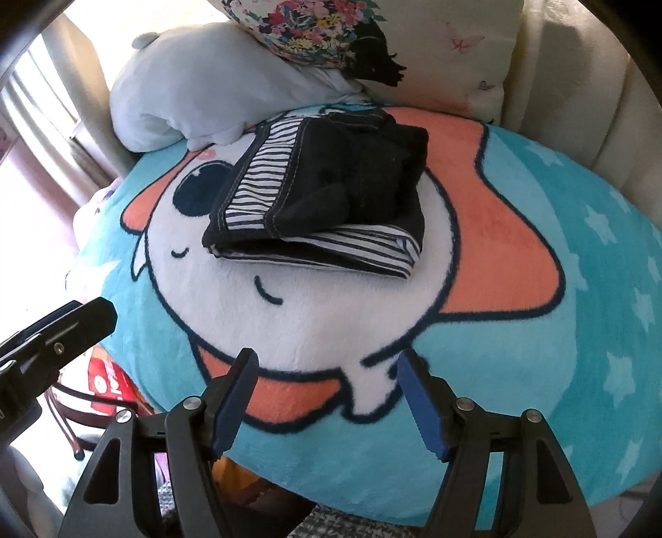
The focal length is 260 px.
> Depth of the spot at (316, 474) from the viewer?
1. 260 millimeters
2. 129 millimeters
2
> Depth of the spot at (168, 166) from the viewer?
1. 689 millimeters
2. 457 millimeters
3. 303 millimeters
3
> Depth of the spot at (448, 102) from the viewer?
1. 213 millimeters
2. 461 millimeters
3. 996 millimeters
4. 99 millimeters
1
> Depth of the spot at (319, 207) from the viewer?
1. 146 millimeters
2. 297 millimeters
1
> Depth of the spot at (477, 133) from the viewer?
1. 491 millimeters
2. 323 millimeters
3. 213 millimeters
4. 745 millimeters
3
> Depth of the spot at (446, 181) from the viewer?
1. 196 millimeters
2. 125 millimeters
1
